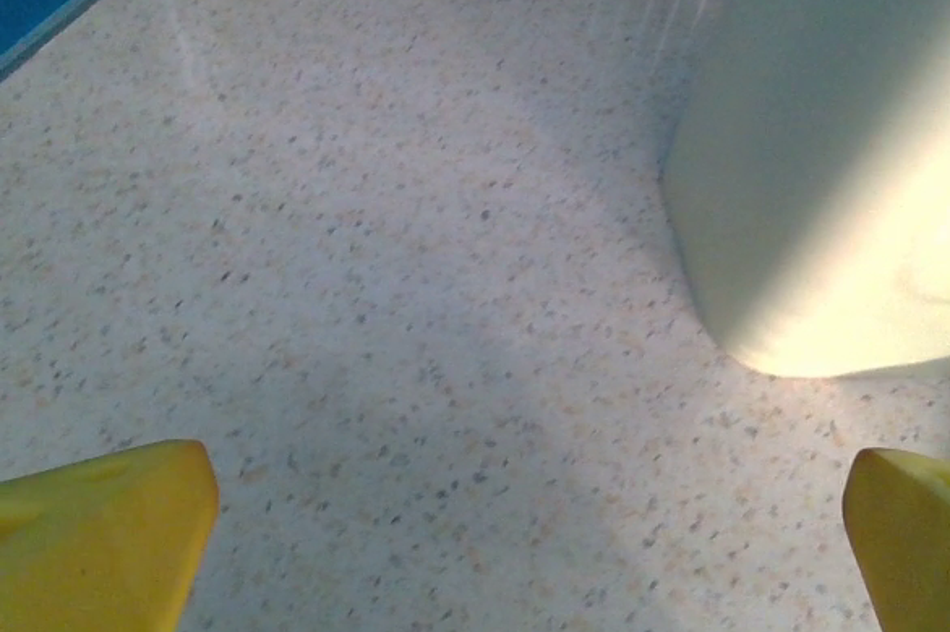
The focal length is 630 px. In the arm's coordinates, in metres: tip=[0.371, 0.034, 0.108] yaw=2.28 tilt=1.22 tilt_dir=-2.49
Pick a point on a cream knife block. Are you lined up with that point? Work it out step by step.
Cream knife block: at (860, 154)
Where the gripper would land if lowered straight down: (469, 630)
Gap right in the picture ≈ 0.086 m
Gap up in the picture ≈ 0.090 m
Picture right, in the arm's axes = (cos(yaw), sin(yaw)) = (cos(2.28), sin(2.28)) = (-0.651, 0.759)
Picture up, in the arm's axes = (-sin(yaw), cos(yaw)) = (-0.759, -0.651)
Move = gap right × picture right + gap up × picture up = 0.086 × (-0.651, 0.759) + 0.090 × (-0.759, -0.651) = (-0.124, 0.007) m
Goal = tip + move = (0.371, 0.034) + (-0.124, 0.007) = (0.247, 0.041) m
Distance to move = √((-0.124)² + 0.007²) = 0.124 m
Lined up (within 0.02 m)? 0.124 ≥ 0.02, so no
